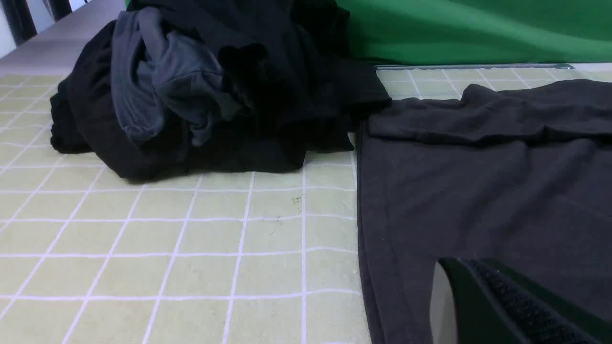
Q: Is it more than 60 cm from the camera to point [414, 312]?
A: no
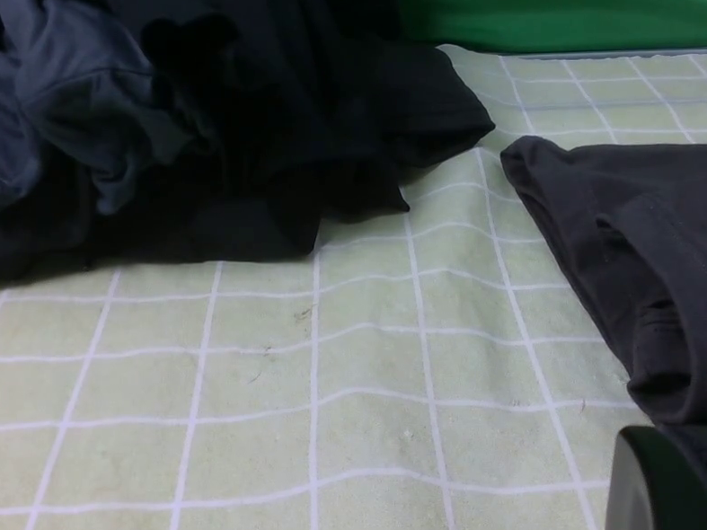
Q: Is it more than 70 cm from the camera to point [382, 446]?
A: no
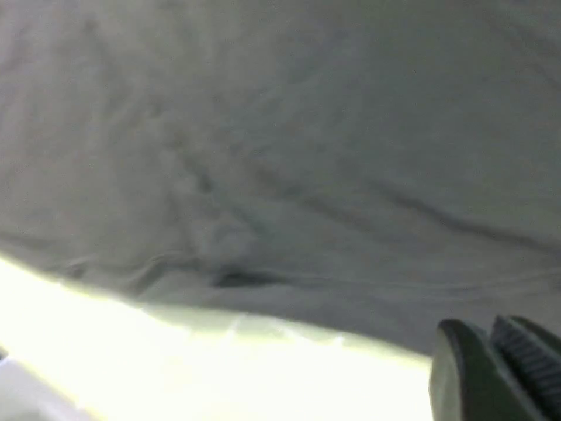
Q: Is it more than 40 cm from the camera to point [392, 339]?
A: no
